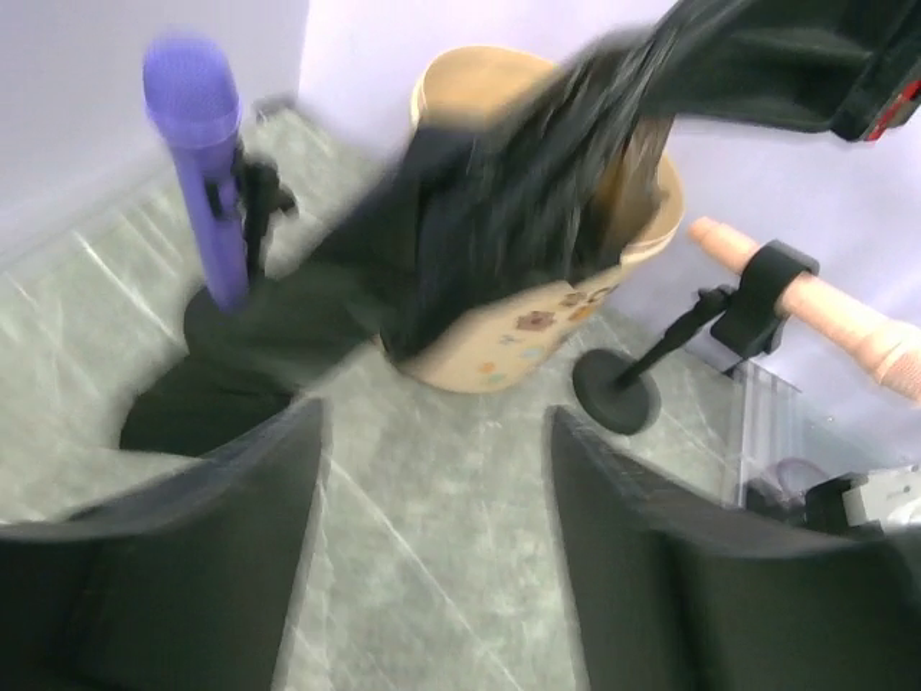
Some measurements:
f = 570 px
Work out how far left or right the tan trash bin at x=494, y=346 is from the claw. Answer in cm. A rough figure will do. Right by 3 centimeters.
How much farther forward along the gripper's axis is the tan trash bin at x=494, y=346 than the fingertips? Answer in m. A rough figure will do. 0.23 meters.
